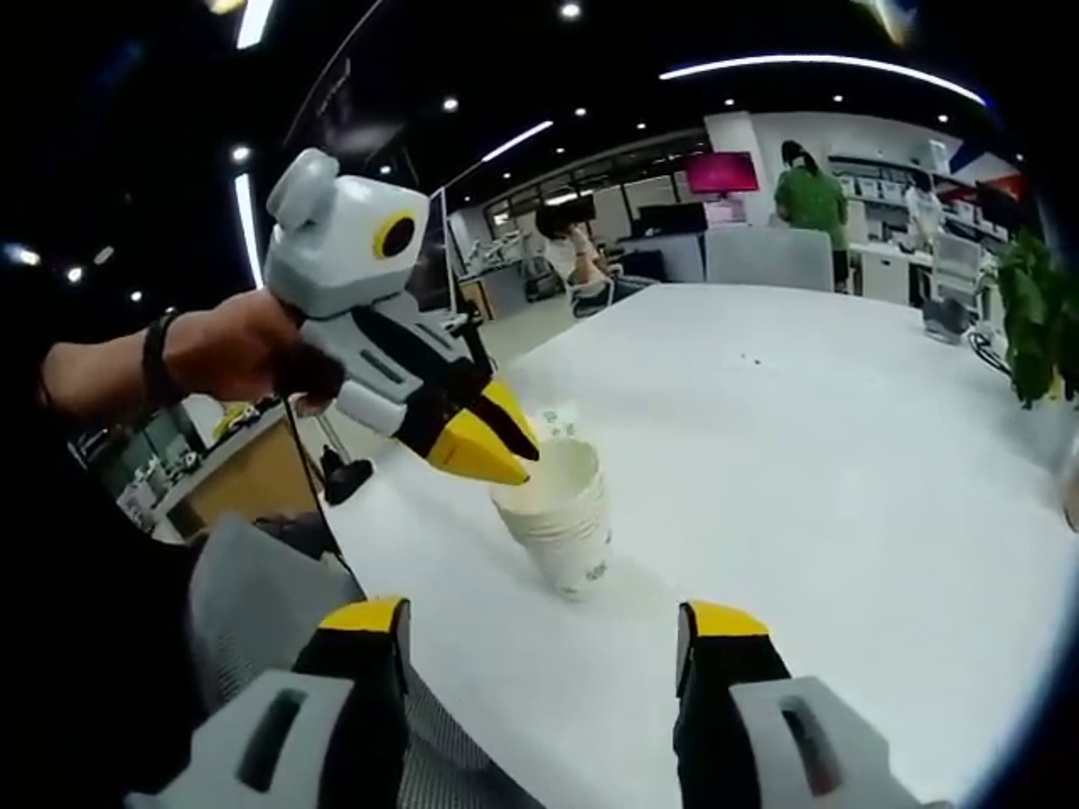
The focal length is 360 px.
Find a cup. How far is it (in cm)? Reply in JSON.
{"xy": [557, 514], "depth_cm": 20.8}
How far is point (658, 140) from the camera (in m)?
3.35
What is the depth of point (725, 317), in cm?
71.0
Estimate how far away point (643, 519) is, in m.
0.31
